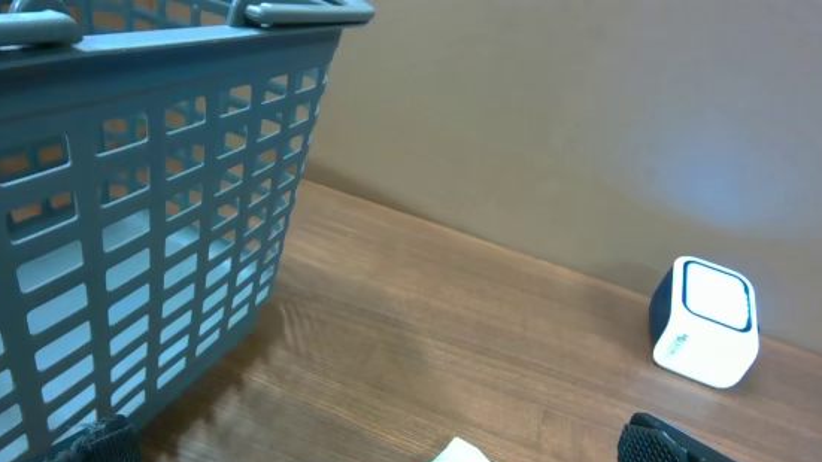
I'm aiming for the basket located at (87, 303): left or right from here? left
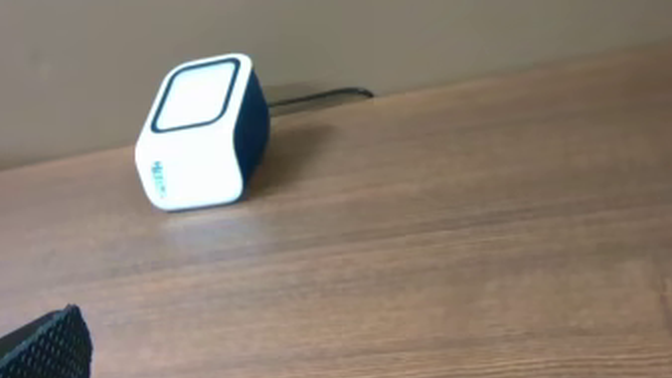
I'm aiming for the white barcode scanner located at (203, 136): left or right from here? left
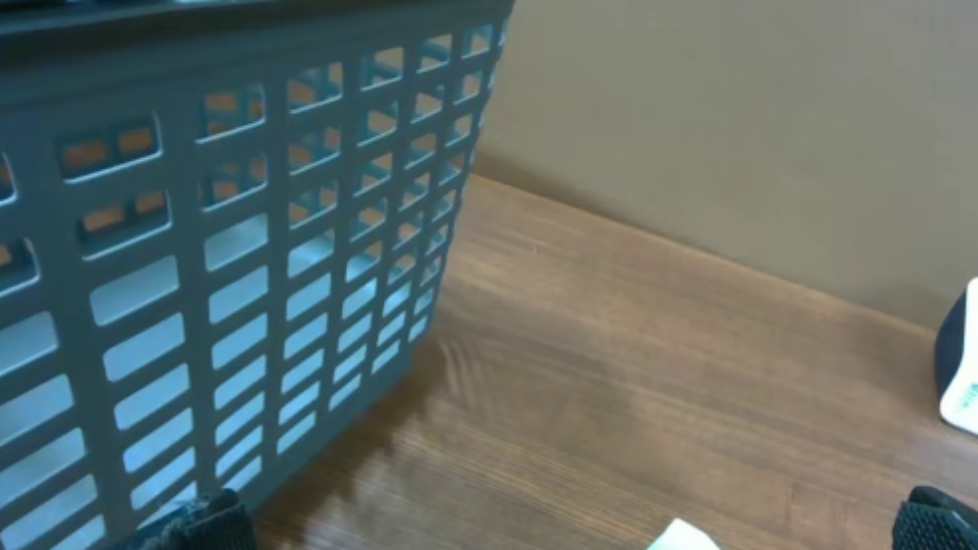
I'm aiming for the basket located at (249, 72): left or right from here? left
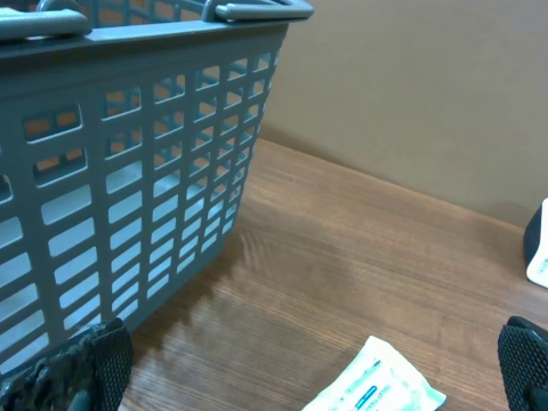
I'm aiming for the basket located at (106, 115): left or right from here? left
